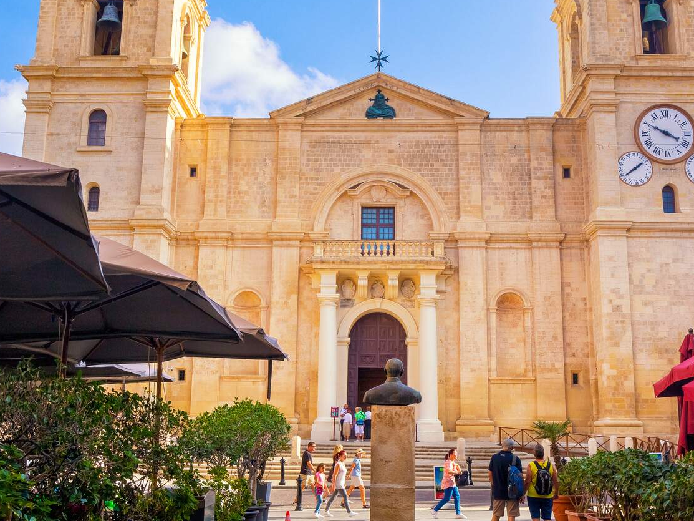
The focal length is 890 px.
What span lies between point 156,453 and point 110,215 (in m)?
21.8

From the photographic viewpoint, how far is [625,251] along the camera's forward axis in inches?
1079

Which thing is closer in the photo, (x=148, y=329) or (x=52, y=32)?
(x=148, y=329)

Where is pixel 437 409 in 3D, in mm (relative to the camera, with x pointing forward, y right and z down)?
(27744, 2813, 4612)

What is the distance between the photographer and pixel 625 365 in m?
26.9

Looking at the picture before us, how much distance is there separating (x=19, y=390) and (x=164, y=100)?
937 inches

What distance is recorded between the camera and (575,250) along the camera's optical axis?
29102 millimetres

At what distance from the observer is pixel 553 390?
28.1 metres

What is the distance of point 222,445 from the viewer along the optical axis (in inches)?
447

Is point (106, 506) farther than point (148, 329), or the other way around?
point (148, 329)

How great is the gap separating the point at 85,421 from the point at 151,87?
79.4 ft

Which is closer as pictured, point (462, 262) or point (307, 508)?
point (307, 508)

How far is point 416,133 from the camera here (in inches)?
1189

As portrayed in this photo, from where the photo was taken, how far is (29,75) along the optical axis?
29.2 meters

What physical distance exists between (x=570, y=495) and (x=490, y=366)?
12578 millimetres

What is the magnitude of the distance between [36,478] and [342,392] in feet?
72.9

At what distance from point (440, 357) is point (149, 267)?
21.1 metres

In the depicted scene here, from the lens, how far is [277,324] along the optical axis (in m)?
28.5

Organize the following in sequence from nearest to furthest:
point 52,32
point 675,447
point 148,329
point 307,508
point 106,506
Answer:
point 106,506
point 148,329
point 307,508
point 675,447
point 52,32

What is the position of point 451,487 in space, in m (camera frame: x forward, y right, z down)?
(16.95, 1.97, 4.28)

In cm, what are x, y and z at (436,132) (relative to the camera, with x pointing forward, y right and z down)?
(3020, 309, -440)

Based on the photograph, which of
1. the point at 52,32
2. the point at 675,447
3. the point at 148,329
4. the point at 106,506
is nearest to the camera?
the point at 106,506

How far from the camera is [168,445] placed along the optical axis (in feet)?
28.4
